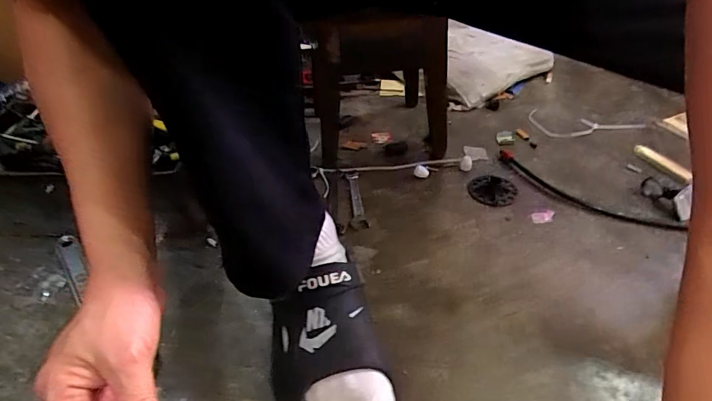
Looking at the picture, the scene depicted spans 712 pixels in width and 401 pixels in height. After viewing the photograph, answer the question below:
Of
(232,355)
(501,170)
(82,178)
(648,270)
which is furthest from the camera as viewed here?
(501,170)

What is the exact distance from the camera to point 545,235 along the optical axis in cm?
61.2

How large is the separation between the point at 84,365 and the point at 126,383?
0.030 metres

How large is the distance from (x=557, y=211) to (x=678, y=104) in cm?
51.7

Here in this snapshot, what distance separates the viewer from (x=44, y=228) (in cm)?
63.9

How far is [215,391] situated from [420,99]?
675 mm

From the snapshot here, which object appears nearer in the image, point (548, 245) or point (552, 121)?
point (548, 245)

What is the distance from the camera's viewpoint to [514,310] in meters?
0.520

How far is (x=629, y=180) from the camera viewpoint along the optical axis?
2.308ft

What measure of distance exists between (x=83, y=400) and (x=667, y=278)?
629mm

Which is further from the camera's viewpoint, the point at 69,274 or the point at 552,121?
the point at 552,121

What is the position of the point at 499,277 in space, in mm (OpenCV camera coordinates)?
(183, 99, 558)

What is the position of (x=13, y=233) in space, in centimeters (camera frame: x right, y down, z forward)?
(-48.9, 4.7, 62.4)

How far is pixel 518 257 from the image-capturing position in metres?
0.583

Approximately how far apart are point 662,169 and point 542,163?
188mm

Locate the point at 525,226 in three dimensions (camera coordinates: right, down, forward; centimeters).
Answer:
(24.2, 3.8, 62.6)

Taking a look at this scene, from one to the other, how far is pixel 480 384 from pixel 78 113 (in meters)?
0.446

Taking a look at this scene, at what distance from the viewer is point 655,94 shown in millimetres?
998

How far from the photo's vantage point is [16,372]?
480mm

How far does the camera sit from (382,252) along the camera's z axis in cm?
60.3

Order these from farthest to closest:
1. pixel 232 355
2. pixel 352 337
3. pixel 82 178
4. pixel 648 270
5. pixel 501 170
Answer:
1. pixel 501 170
2. pixel 648 270
3. pixel 232 355
4. pixel 352 337
5. pixel 82 178

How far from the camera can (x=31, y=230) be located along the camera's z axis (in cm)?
63.2
